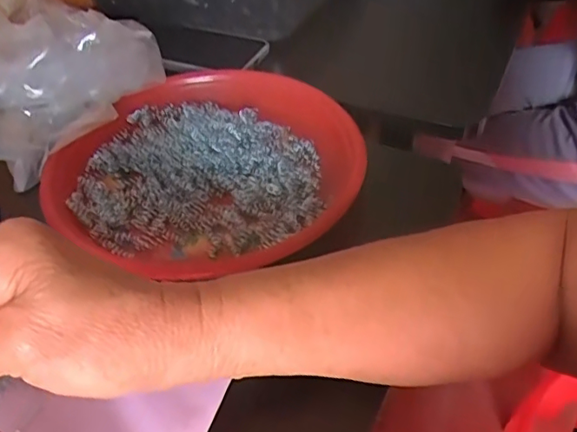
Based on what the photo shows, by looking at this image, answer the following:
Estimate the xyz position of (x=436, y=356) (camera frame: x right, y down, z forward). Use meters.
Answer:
(0.074, 0.071, 0.276)

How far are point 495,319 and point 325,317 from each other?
91 millimetres

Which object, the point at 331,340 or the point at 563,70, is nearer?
the point at 331,340

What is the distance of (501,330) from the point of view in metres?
0.28

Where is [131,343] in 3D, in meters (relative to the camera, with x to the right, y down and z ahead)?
(-0.062, 0.050, 0.216)

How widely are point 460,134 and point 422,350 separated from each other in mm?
266

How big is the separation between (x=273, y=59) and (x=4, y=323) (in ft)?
1.45

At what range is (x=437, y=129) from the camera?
0.48 metres

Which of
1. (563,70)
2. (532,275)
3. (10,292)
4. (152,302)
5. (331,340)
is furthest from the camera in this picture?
(563,70)

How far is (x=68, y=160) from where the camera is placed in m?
0.43

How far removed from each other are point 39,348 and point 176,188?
222 millimetres

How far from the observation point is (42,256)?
0.21 m

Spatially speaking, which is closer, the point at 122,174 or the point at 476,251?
the point at 476,251

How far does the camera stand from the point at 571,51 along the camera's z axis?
82.4cm

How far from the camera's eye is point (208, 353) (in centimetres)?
23.3

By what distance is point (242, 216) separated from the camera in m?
0.40

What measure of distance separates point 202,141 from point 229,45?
20.7 centimetres

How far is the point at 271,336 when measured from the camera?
24.6 centimetres

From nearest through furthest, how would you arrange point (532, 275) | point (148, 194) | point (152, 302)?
1. point (152, 302)
2. point (532, 275)
3. point (148, 194)

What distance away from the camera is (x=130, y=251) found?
38.0cm

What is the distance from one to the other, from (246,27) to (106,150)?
0.670ft

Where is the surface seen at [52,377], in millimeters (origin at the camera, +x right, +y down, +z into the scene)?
(-89, 61, 206)

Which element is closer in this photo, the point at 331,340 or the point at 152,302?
the point at 152,302
